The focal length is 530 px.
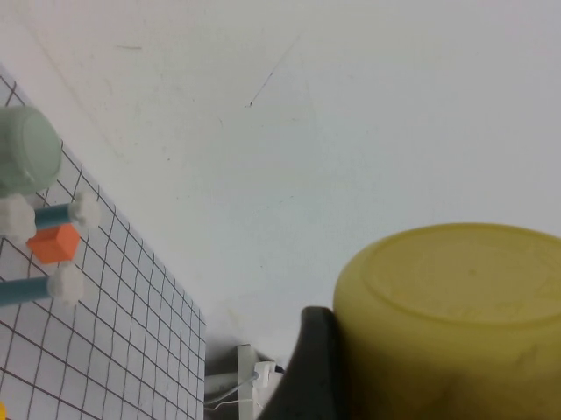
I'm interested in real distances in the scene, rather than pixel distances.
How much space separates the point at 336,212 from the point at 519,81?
0.33 meters

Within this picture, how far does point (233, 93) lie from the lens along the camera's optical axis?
669mm

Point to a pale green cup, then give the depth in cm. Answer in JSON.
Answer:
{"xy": [27, 162], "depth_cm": 38.7}

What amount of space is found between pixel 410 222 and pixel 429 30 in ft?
1.18

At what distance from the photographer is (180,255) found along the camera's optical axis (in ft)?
3.16

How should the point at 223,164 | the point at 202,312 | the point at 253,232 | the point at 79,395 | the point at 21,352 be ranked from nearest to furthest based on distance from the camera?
the point at 21,352, the point at 79,395, the point at 223,164, the point at 253,232, the point at 202,312

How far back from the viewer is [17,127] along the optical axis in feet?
1.25

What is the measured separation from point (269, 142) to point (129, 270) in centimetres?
31.8

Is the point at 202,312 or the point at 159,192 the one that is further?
the point at 202,312

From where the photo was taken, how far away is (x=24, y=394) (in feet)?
1.86

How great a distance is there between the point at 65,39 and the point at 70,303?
330 millimetres

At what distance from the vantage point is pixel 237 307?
110.5cm

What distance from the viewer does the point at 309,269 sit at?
994 millimetres

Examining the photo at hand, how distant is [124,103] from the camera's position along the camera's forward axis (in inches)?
26.65

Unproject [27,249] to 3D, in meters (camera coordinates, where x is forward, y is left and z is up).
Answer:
(0.619, 0.295, -0.039)

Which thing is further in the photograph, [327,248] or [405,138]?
[327,248]

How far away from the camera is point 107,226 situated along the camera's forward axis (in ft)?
2.64

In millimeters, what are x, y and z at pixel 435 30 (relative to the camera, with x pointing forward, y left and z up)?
(609, -172, 211)
